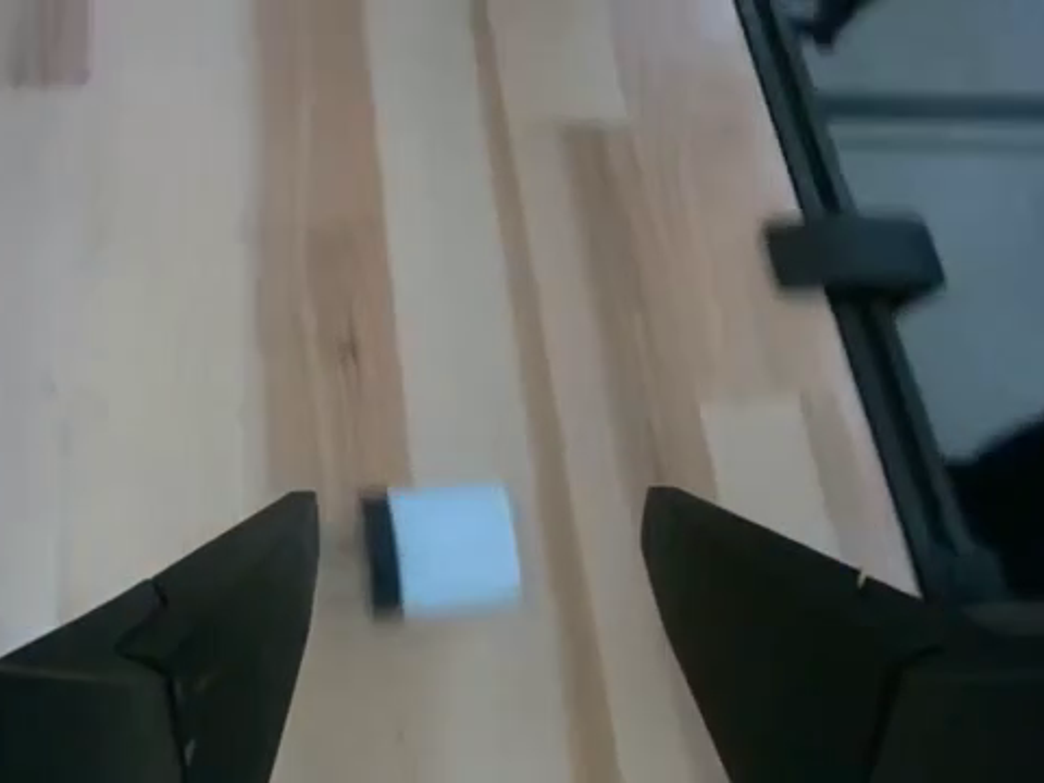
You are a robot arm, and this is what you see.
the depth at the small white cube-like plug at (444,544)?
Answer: 160 mm
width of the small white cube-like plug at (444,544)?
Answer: 35 mm
